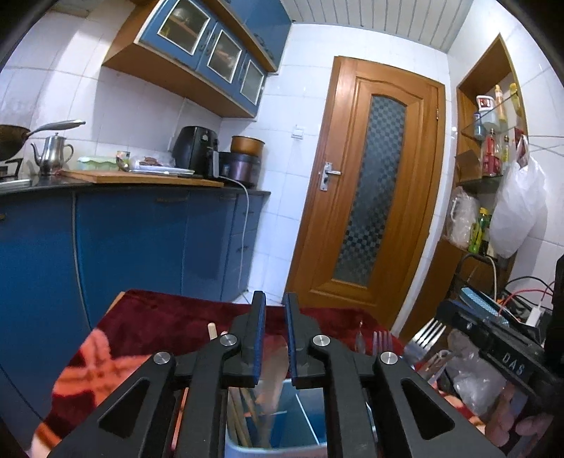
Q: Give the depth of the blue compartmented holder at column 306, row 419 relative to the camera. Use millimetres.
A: It's about 133 mm away.
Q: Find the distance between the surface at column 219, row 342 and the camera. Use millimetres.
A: Around 77 mm.
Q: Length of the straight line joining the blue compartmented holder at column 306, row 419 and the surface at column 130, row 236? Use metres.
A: 0.648 m or so.
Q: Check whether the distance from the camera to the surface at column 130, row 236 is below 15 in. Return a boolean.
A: false
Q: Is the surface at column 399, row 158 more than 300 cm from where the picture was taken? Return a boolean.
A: false
